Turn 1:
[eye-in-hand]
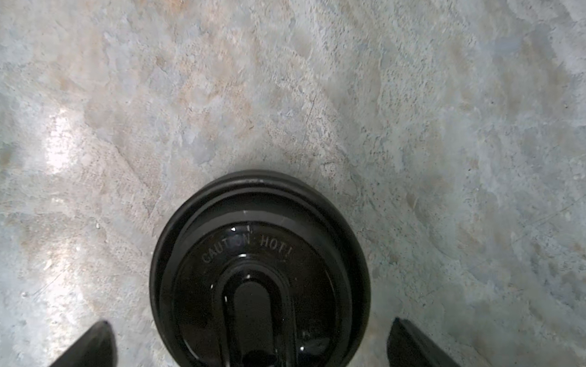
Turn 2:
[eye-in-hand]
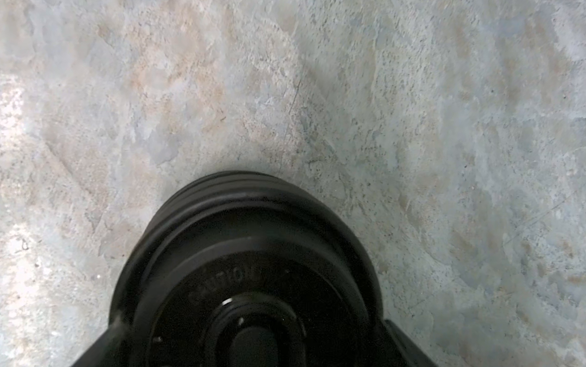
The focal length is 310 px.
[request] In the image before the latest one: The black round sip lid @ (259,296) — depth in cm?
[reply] The depth is 12.0 centimetres.
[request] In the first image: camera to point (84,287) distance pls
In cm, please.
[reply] Close to 14.6 centimetres.
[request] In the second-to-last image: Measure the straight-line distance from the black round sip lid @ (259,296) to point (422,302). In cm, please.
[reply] I get 12.2 centimetres.
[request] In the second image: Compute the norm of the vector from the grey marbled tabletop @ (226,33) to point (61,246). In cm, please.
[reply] Looks like 11.1 centimetres.
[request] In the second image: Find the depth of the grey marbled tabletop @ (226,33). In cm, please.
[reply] Looks like 13.7 centimetres.
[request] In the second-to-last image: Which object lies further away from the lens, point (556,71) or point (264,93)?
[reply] The more distant is point (556,71).
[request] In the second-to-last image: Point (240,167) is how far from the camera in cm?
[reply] That's 17.0 centimetres.
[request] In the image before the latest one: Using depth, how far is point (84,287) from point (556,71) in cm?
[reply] Around 32.0 centimetres, point to point.
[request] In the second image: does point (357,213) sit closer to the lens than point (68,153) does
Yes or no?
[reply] no
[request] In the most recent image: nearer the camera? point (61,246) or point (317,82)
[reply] Point (61,246) is closer to the camera.
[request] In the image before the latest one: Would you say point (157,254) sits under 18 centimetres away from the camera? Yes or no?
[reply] yes
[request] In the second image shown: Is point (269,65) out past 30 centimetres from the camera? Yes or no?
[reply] no
